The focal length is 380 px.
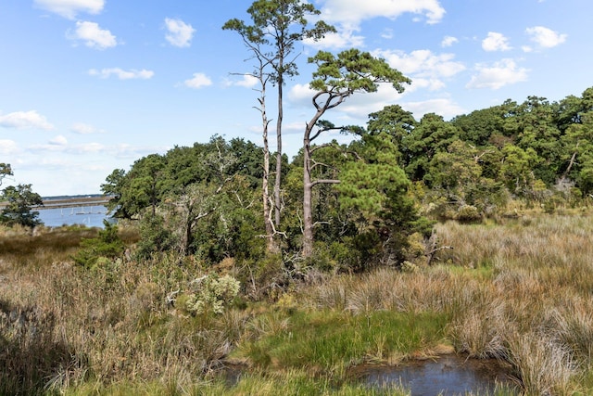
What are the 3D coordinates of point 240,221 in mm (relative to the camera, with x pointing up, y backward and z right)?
(-764, -12656, -1848)

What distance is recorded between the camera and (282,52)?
44.4 feet

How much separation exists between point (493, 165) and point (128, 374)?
115 feet

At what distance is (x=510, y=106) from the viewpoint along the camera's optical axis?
46500mm

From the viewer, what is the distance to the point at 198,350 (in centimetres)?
650

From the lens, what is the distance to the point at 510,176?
3388cm

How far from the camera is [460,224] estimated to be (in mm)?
22062

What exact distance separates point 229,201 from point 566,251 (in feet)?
36.7

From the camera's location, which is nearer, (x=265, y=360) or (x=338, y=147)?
(x=265, y=360)

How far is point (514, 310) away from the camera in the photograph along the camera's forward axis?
23.4ft

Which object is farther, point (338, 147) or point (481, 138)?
point (481, 138)

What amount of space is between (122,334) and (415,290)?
5.83 metres

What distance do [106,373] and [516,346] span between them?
230 inches

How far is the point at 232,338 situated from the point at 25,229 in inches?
1099

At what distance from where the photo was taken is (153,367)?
5.29m

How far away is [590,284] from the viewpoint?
857cm

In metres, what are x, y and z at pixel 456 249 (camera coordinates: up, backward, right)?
(-1.96, -14.52, 6.05)

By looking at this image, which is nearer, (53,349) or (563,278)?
(53,349)

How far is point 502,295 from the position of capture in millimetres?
8078

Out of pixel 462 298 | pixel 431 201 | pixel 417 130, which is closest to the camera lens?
pixel 462 298

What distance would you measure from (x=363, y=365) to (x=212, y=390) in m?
2.66

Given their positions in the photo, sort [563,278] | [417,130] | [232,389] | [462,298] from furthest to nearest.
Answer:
[417,130], [563,278], [462,298], [232,389]

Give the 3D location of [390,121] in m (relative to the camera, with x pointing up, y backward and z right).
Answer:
(9.10, -45.44, 11.13)
